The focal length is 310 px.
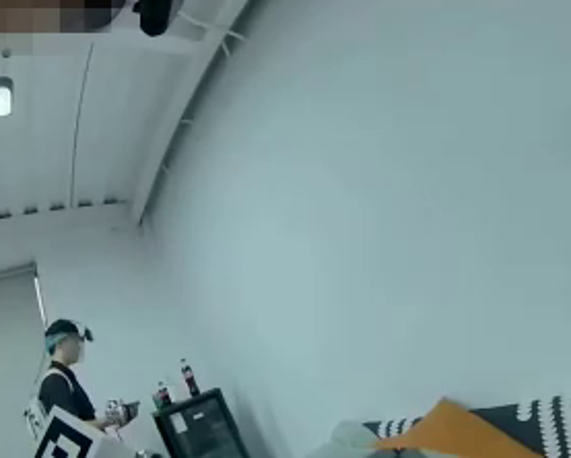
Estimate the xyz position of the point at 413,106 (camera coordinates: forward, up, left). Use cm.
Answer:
(95.1, 41.2, -38.0)

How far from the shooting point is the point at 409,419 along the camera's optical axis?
3.151 ft

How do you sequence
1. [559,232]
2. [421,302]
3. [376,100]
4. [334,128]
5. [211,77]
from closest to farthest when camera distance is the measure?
[559,232]
[421,302]
[376,100]
[334,128]
[211,77]

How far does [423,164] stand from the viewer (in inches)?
36.25

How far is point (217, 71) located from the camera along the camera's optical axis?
2.008 m

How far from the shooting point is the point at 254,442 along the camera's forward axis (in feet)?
6.667

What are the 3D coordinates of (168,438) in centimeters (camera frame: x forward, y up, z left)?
(172.9, -119.7, 80.8)

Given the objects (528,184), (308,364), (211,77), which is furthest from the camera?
(211,77)

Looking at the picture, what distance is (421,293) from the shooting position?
0.923 m

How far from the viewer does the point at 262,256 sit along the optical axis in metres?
1.652

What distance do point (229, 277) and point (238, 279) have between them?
92 millimetres

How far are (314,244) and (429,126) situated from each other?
66.3 cm

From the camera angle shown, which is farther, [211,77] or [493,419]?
[211,77]

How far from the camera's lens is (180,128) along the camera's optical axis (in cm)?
247.3

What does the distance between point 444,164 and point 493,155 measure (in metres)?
0.156

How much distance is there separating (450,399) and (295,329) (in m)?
0.821

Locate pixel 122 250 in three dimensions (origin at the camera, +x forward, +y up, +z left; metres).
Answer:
(2.893, -0.145, 1.452)

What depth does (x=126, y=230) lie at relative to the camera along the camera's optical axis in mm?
3008

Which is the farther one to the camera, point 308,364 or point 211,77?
point 211,77

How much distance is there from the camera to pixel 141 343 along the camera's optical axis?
2526mm

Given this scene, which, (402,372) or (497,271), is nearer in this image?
(497,271)

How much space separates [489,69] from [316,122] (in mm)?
709

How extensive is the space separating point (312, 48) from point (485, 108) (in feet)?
2.767
